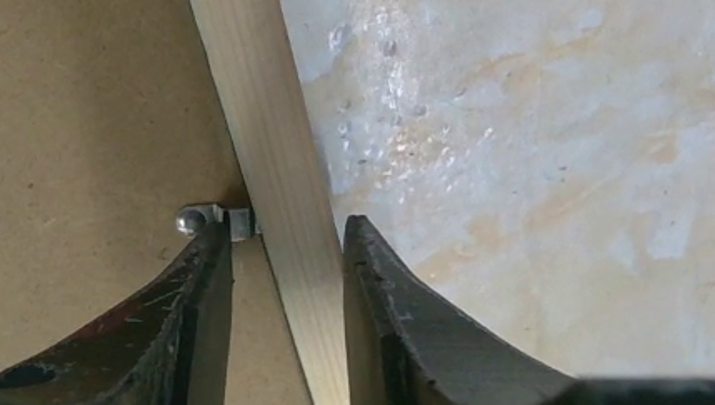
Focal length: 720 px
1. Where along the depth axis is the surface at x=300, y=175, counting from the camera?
~15.1 centimeters
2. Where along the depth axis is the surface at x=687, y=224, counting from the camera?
~19.0 centimeters
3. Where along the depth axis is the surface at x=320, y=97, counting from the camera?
~15.1 centimeters
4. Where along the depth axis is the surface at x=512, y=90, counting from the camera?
~16.0 centimeters
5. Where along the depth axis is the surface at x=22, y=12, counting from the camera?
~12.2 centimeters
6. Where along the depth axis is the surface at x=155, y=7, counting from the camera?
~12.8 centimeters
